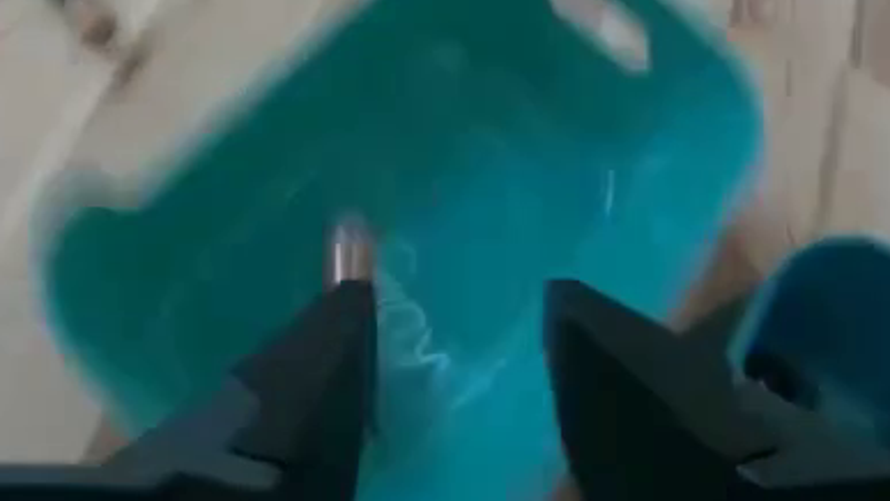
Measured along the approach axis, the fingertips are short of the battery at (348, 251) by 9.4 cm.
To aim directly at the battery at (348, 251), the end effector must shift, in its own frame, down.
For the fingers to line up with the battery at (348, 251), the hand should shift 2.5 cm left.
